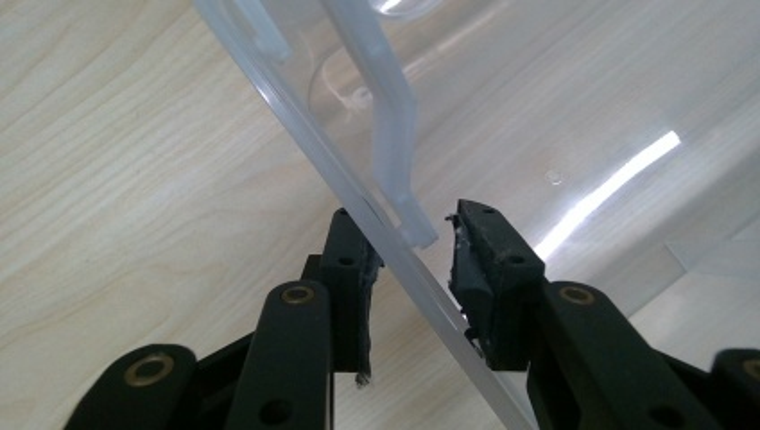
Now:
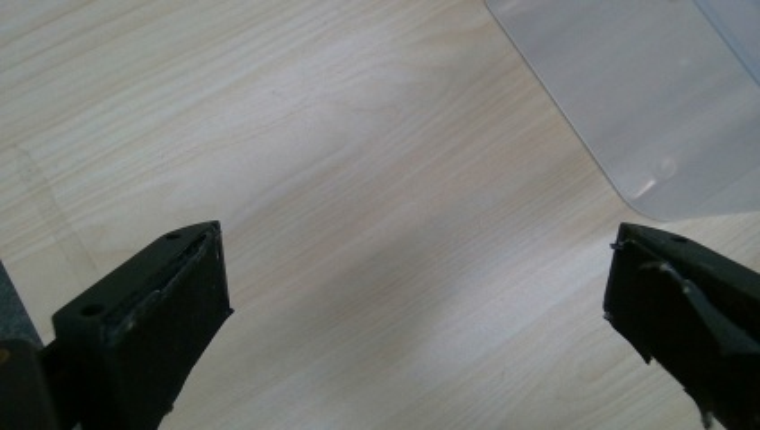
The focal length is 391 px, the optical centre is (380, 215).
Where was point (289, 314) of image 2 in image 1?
out of view
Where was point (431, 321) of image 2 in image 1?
out of view
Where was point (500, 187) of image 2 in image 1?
hidden
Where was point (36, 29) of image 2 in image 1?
out of view
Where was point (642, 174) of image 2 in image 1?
hidden
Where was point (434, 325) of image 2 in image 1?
out of view
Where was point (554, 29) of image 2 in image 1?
[403, 147]
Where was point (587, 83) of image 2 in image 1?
[444, 211]
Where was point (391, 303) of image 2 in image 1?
out of view
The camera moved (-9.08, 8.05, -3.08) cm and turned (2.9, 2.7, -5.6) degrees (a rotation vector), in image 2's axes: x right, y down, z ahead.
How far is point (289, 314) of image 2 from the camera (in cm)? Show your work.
In image 1: out of view, so can't triangulate
Depth by eye ~ 18.8 cm
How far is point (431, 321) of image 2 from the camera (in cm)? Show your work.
In image 1: out of view, so can't triangulate
Depth by eye ~ 18.9 cm
